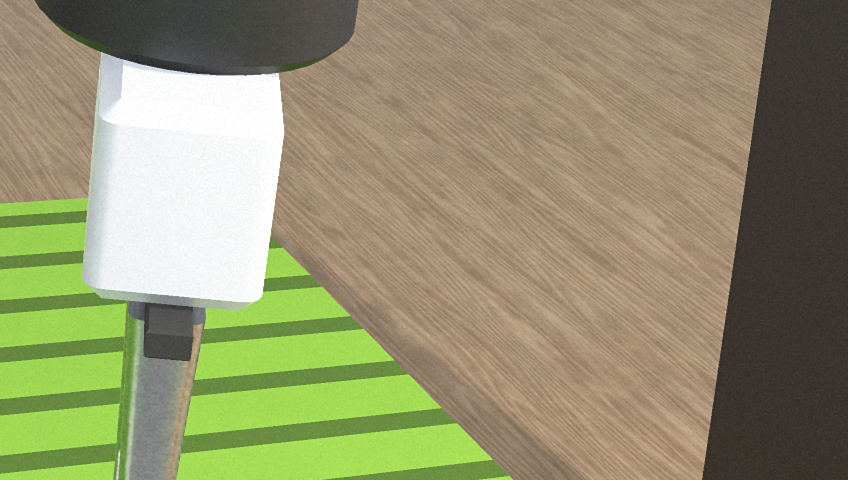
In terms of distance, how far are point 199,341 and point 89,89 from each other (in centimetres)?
341.9

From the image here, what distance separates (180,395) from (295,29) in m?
0.08

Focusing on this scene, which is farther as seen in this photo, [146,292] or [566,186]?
[566,186]

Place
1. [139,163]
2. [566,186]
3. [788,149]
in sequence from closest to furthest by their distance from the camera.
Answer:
[139,163] → [788,149] → [566,186]

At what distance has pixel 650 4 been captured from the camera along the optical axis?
462.3 cm

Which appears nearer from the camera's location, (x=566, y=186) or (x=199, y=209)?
(x=199, y=209)

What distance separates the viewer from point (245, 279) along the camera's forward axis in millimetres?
489

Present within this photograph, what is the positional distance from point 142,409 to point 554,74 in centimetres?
368.4

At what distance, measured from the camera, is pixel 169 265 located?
487 mm

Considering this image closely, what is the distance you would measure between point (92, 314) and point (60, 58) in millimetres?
2815

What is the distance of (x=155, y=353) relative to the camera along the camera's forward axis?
0.49 metres

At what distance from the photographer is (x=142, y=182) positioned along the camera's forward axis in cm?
47.9

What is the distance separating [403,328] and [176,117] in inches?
104.87

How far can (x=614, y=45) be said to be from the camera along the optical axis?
14.300 ft

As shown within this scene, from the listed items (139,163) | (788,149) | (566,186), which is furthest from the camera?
(566,186)

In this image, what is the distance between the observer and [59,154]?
11.823 ft

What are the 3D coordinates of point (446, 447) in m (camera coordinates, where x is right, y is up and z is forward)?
(0.010, -0.092, 1.144)

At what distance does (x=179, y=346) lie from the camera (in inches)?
19.11

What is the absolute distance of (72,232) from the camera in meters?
1.34

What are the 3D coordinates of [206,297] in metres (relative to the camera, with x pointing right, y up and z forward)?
(-0.042, -0.011, 0.490)

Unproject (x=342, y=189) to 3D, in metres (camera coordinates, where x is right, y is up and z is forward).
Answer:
(-0.114, 0.070, 3.576)
